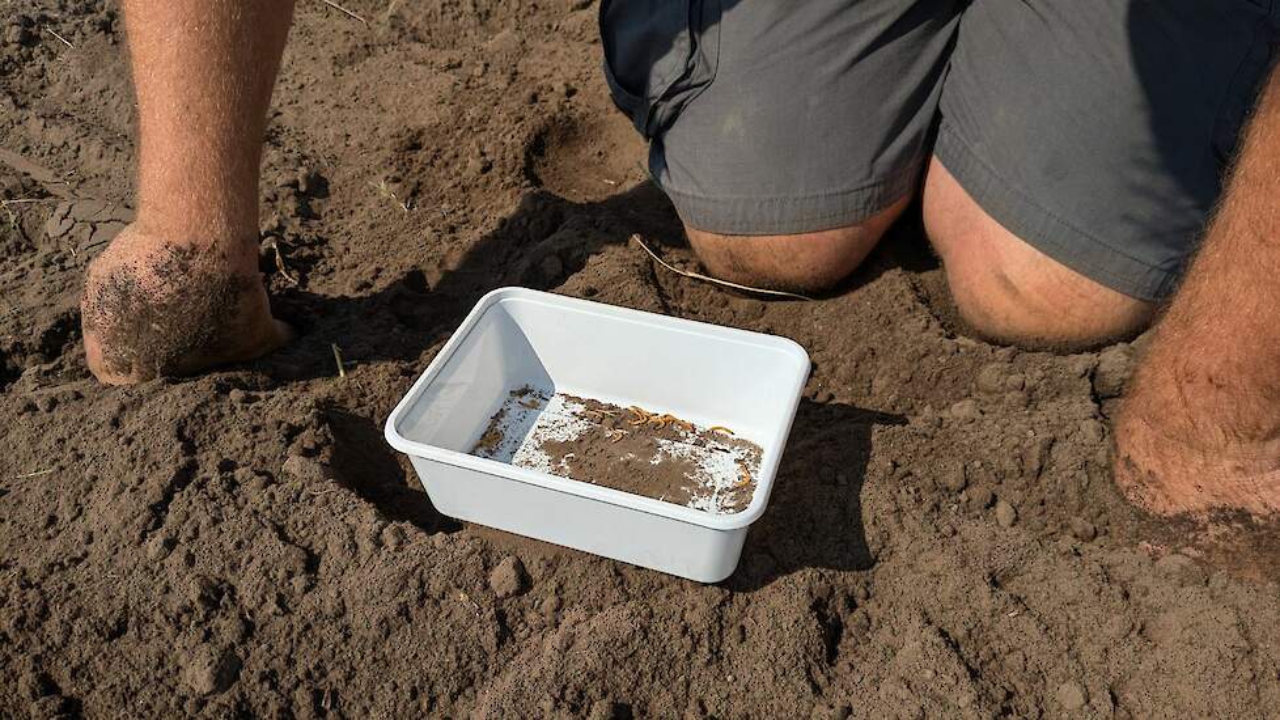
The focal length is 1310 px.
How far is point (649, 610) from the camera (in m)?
0.537
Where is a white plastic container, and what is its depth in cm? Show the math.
Location: (602, 375)
Opposite edges: (394, 410), (787, 430)
Size in the image = sqrt((787 - 394)**2 + (430 - 410)**2) = 394 px
Real size ~ 18.0 cm
Depth = focal length * real size / size in the image = 1310 * 18.0 / 394 = 59.8 cm
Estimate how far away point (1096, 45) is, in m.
0.630
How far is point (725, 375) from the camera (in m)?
0.608
